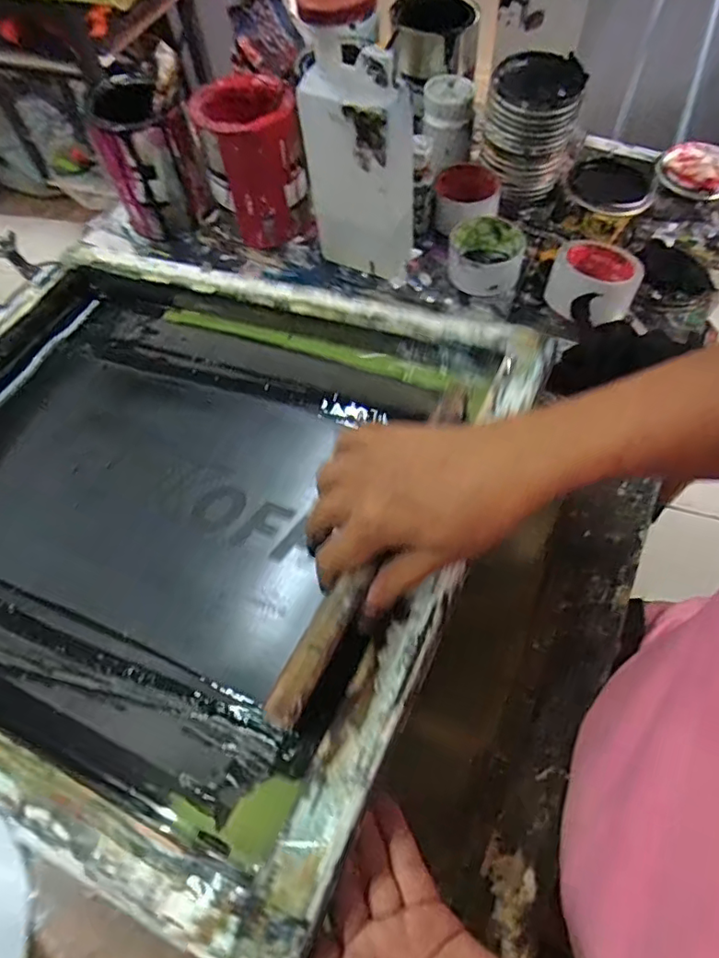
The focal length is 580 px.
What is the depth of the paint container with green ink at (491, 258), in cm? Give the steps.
Opposite edges: (486, 215), (486, 300)
Actual span ≈ 9.8 cm
Apparent span = 300 − 215 = 85 px
Depth = focal length × actual span ÷ apparent span = 580 × 9.8 ÷ 85 = 66.9 cm
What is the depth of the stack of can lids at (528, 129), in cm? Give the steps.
Opposite edges: (547, 52), (508, 203)
Actual span ≈ 18.5 cm
Apparent span = √((547 − 508)² + (203 − 52)²) = 156 px
Depth = focal length × actual span ÷ apparent span = 580 × 18.5 ÷ 156 = 68.8 cm
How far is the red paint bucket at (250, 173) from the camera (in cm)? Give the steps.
Opposite edges: (236, 71), (266, 253)
Actual span ≈ 20.8 cm
Apparent span = √((266 − 236)² + (253 − 71)²) = 184 px
Depth = focal length × actual span ÷ apparent span = 580 × 20.8 ÷ 184 = 65.6 cm
